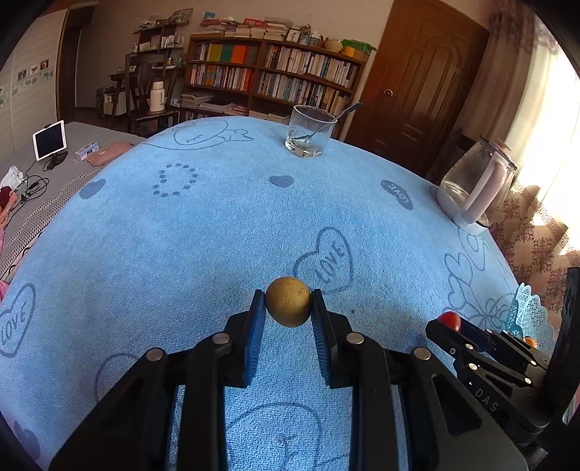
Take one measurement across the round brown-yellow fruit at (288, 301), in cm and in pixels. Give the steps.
True size ≈ 2.7 cm
Edge pixels: (288, 276), (288, 326)
Size in pixels = 326 − 276 = 50 px
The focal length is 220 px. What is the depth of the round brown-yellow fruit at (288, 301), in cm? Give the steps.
Distance from the camera = focal length × true size / size in pixels = 220 × 2.7 / 50 = 11.9 cm
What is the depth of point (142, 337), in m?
0.116
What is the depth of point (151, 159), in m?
0.237
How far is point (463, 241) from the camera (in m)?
0.310
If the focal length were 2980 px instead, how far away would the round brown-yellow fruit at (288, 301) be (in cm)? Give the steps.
Distance from the camera = focal length × true size / size in pixels = 2980 × 2.7 / 50 = 160.9 cm
